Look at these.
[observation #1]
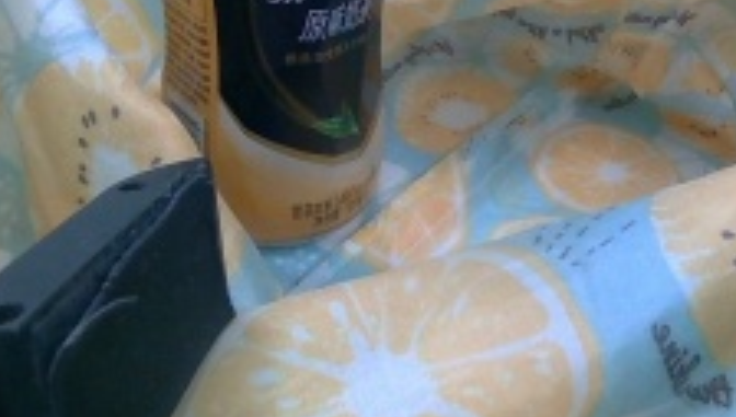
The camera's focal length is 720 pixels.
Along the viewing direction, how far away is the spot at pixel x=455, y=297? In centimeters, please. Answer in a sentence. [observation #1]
The range from the camera to the spot at pixel x=455, y=297 is 9 centimetres.
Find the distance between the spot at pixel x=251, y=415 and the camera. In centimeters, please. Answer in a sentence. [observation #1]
The camera's distance to the spot at pixel x=251, y=415 comes out to 8 centimetres.
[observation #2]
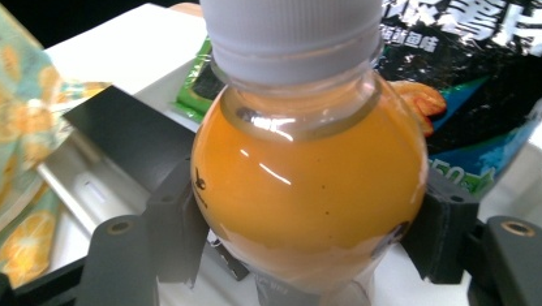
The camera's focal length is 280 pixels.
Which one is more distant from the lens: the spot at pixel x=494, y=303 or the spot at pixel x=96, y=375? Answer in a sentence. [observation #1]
Of the spot at pixel x=494, y=303 and the spot at pixel x=96, y=375, the more remote from the camera is the spot at pixel x=494, y=303.
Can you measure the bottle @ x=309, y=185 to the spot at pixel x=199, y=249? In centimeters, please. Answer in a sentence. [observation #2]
From the bottle @ x=309, y=185 to the spot at pixel x=199, y=249 it is 4 centimetres.
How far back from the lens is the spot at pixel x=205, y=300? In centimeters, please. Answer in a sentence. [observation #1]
The spot at pixel x=205, y=300 appears at a camera distance of 9 centimetres.
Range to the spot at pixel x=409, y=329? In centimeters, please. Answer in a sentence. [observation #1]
Measured from the camera, the spot at pixel x=409, y=329 is 9 centimetres away.
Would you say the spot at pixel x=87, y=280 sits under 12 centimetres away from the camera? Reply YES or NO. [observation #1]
YES
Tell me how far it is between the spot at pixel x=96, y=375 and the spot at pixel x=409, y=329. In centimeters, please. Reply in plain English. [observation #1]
Straight-line distance, the spot at pixel x=96, y=375 to the spot at pixel x=409, y=329: 4 centimetres.
